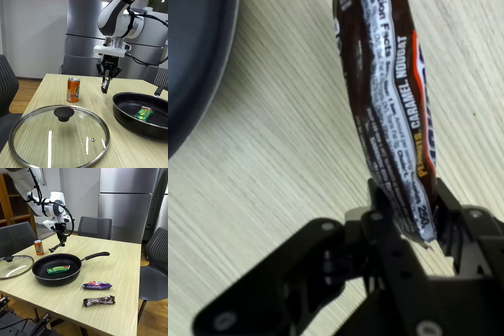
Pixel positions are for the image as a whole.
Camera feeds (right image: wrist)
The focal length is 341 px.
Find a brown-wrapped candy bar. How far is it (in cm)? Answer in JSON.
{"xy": [393, 93], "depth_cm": 13.3}
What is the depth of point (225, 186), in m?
0.246
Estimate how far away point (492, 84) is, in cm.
22.8
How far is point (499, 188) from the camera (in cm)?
25.7
